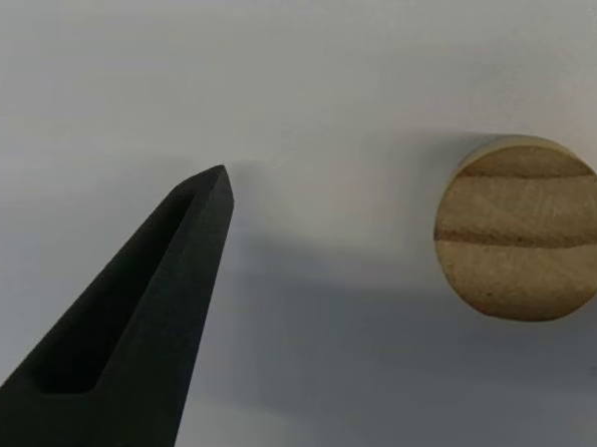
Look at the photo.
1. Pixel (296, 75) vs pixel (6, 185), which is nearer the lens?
pixel (296, 75)
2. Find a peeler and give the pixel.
no peeler visible
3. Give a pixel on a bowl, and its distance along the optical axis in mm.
bowl not visible
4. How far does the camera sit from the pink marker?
not found
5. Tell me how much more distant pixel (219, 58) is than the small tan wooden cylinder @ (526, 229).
32 millimetres
